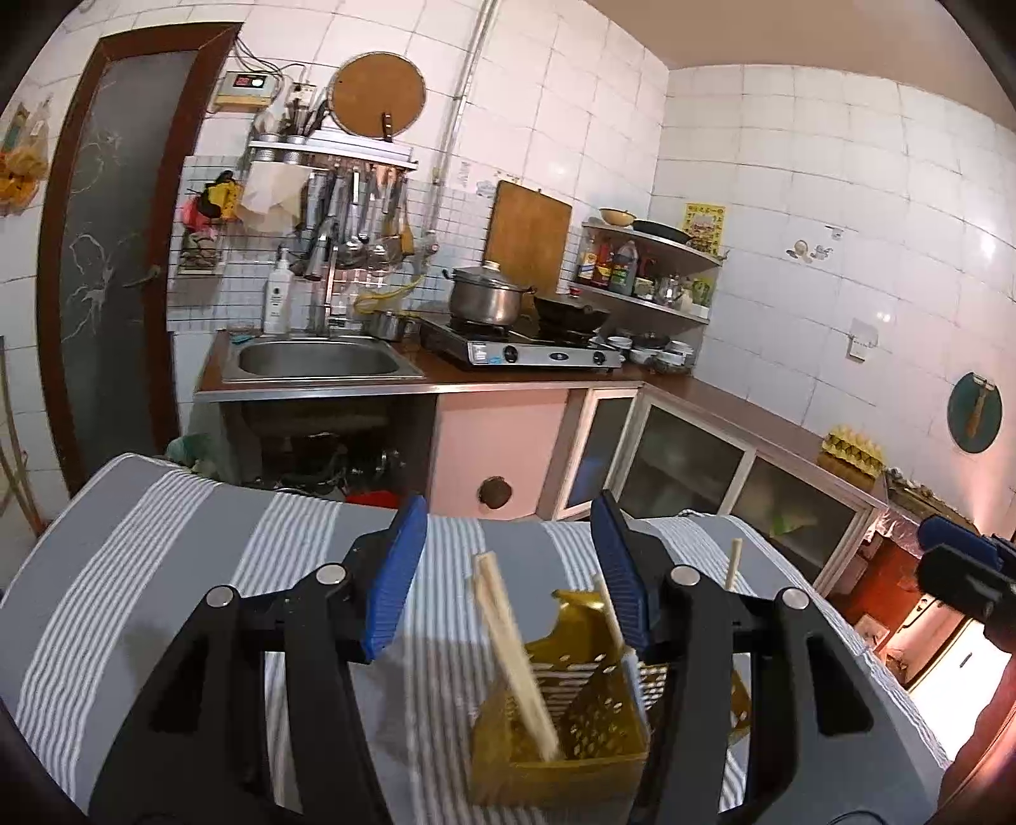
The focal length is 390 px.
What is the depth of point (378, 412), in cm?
103.7
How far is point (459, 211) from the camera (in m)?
1.428
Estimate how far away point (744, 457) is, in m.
1.216
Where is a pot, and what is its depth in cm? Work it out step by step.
Position in the image: (484, 296)
Opposite edges: (449, 301), (532, 287)
Size in the image = sqrt((532 - 449)^2 + (301 - 287)^2) = 84 px
Real size ≈ 27.5 cm
Depth = focal length * real size / size in the image = 390 * 27.5 / 84 = 127.7 cm
